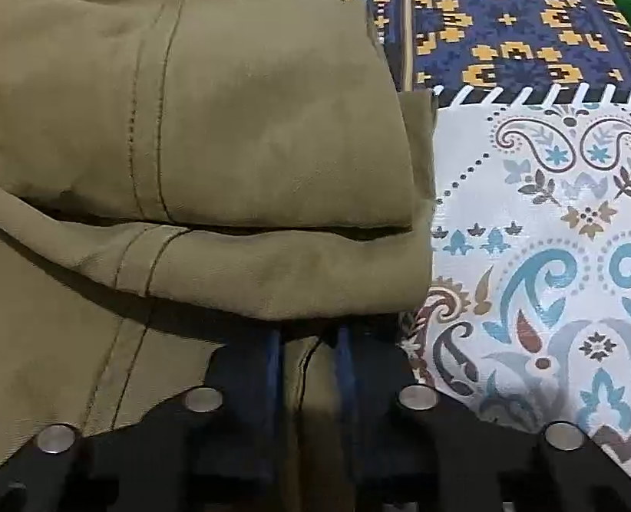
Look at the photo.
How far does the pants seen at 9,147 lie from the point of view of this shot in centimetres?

about 10.2 cm

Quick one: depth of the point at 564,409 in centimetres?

about 9.3 cm

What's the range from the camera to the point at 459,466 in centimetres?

about 6.6 cm

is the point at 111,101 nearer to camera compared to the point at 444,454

no

